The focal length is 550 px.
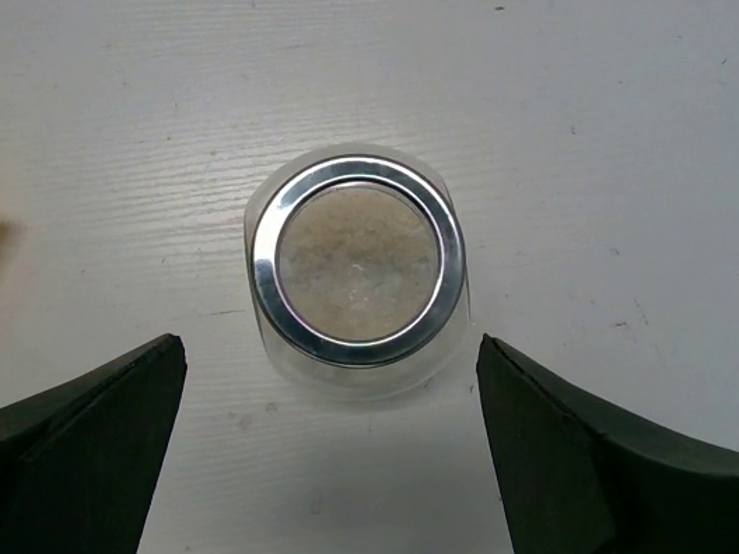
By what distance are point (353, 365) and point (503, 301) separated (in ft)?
0.427

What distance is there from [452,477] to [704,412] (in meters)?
0.134

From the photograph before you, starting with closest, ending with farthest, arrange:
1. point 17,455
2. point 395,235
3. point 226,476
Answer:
1. point 17,455
2. point 395,235
3. point 226,476

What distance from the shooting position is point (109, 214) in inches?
10.75

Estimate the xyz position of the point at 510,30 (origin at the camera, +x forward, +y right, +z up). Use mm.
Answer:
(287, 73, 128)

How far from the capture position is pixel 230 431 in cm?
27.0

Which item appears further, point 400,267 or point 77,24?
point 77,24

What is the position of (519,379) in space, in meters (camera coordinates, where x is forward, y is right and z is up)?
(0.112, 0.031, -0.021)

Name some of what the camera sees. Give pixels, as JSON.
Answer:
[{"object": "glass jar", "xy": [360, 262]}]

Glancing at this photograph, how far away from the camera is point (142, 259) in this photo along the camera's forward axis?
10.73 inches

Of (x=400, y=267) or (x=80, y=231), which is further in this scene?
(x=80, y=231)

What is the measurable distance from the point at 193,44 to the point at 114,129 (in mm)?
60

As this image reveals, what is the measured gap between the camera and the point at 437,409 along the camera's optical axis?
0.275 m

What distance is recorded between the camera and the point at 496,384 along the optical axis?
0.131 metres

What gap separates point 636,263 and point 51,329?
29.9 cm

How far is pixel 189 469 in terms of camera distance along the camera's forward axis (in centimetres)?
26.8

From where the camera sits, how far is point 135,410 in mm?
115

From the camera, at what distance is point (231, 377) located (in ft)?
0.891
